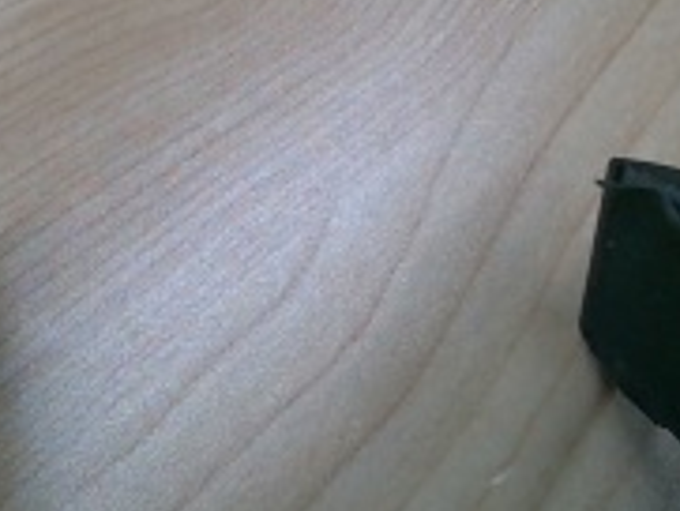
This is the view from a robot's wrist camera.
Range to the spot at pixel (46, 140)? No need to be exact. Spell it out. Eleven centimetres.
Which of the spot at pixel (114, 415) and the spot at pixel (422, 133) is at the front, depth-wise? The spot at pixel (114, 415).
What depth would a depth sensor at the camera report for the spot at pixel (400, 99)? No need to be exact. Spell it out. Twelve centimetres.
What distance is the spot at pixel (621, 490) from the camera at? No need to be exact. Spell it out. Ten centimetres.
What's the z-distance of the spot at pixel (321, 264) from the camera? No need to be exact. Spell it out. Eleven centimetres.
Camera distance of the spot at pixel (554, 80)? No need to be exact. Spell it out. Twelve centimetres.
